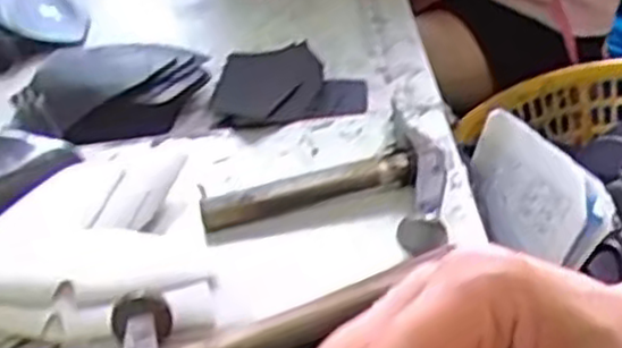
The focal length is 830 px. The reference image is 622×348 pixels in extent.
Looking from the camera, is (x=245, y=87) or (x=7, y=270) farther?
(x=245, y=87)

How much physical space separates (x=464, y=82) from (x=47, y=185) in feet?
2.23

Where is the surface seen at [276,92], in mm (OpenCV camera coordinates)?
(-28, -67, 680)

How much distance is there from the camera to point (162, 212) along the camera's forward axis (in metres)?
0.55

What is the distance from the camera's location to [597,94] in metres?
0.99

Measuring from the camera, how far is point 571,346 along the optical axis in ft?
0.72

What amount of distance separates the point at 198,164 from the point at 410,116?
0.17 m

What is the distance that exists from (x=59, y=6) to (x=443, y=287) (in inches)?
29.30

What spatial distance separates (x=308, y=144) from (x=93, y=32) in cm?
32.5

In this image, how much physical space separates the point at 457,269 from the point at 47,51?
63.8 cm

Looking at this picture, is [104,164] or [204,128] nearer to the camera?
[104,164]

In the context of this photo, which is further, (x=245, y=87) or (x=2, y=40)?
(x=2, y=40)

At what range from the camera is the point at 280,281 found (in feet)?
1.72

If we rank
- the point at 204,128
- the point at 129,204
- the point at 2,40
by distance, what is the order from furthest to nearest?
1. the point at 2,40
2. the point at 204,128
3. the point at 129,204

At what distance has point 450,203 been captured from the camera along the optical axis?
0.54 metres

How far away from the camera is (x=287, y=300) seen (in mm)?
523

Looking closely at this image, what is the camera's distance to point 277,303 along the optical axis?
523mm

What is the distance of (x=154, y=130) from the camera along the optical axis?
2.186 ft

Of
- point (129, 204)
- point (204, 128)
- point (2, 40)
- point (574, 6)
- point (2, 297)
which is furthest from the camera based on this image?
point (574, 6)

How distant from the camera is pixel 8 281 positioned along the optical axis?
46.6 centimetres

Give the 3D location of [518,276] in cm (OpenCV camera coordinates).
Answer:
(5.5, 2.7, 21.8)

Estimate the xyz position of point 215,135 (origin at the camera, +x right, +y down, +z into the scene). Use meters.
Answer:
(-0.072, -0.029, 0.628)
